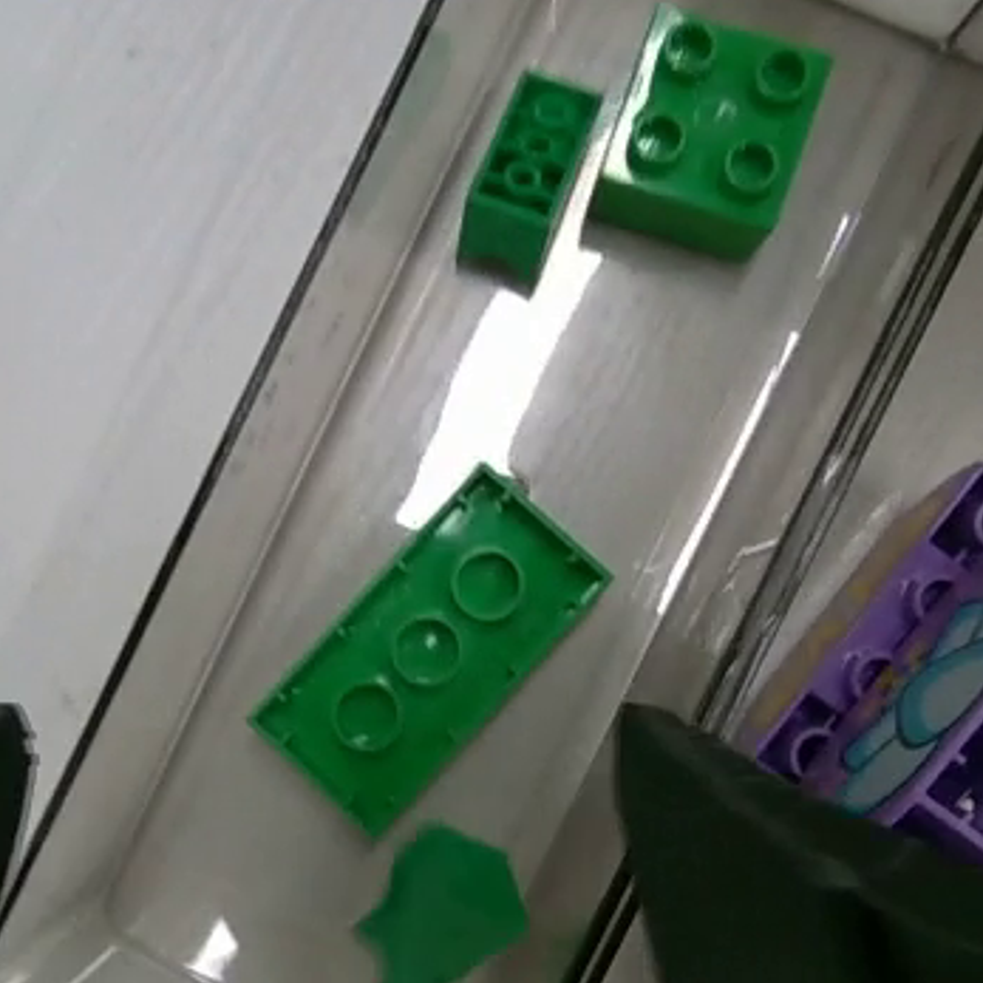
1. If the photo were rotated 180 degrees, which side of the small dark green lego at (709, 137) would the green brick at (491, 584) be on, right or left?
right
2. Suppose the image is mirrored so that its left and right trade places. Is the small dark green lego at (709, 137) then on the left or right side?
left
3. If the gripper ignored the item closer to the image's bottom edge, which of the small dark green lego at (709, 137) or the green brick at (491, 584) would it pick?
the small dark green lego
